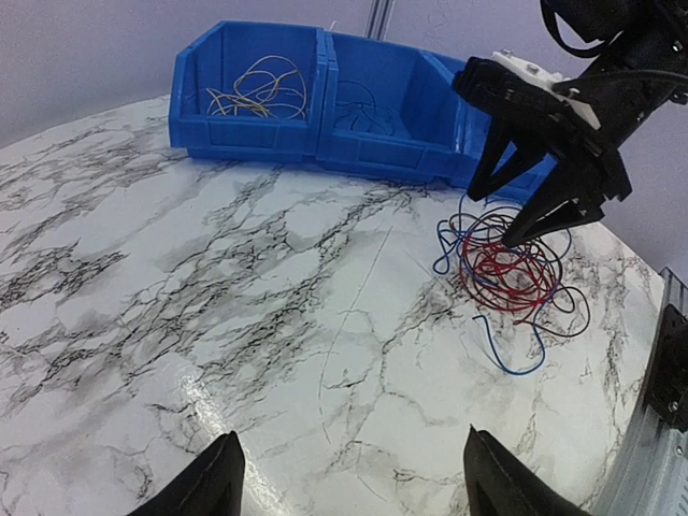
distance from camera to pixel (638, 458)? approximately 8.5 in
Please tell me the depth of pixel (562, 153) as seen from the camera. approximately 7.6 in
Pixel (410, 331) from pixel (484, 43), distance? approximately 22.0 in
